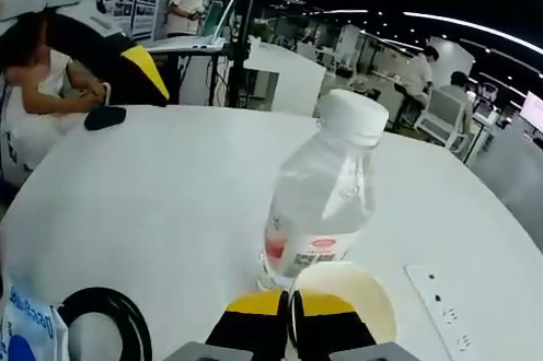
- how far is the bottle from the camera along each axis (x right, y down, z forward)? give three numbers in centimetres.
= 2.2, 0.5, 12.5
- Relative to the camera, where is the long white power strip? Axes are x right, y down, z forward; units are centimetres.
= 19.7, 14.0, 22.6
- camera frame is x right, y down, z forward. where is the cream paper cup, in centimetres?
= 3.8, 6.0, 13.7
